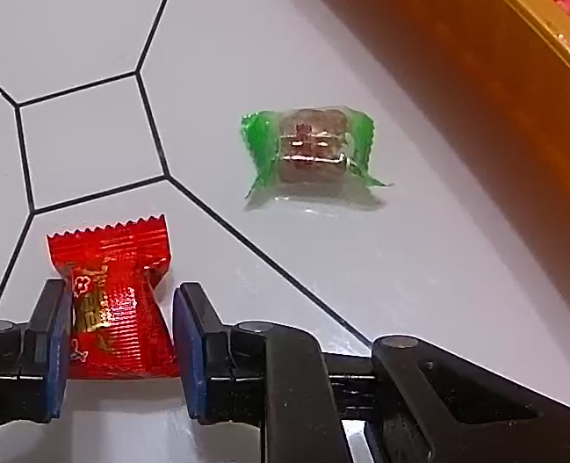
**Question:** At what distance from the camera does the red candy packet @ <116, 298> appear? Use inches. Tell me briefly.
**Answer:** 5.6 inches.

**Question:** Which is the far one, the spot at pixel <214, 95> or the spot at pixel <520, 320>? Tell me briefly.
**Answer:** The spot at pixel <214, 95> is further.

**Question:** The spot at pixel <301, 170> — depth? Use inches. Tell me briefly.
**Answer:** Approximately 7.6 inches.

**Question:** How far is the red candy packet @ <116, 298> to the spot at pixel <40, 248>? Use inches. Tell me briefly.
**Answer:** roughly 2.5 inches

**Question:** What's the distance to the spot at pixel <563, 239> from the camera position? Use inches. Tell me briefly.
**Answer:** It's about 7.9 inches away.

